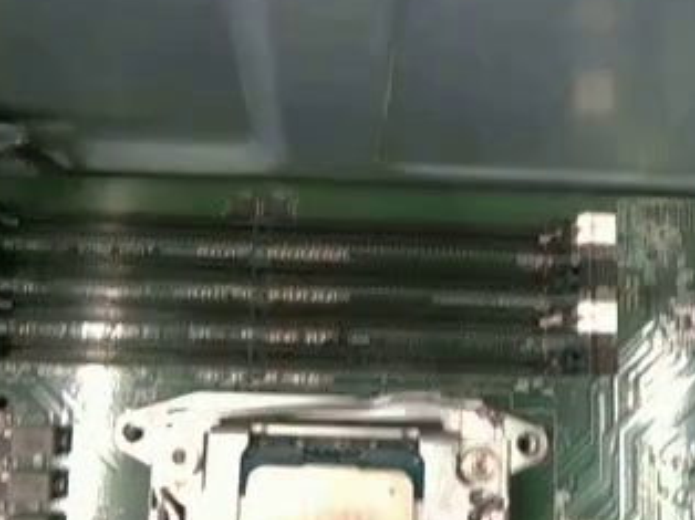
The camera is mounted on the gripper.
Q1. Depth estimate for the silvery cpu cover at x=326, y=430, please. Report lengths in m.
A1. 0.205 m.

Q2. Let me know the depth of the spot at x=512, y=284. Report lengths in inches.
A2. 8.4 in.

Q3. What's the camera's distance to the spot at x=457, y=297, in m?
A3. 0.213 m.

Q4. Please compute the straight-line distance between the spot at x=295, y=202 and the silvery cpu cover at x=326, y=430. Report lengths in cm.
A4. 5.6 cm.

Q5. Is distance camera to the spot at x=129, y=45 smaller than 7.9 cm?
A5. No.

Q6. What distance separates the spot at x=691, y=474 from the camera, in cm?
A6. 20.8 cm.

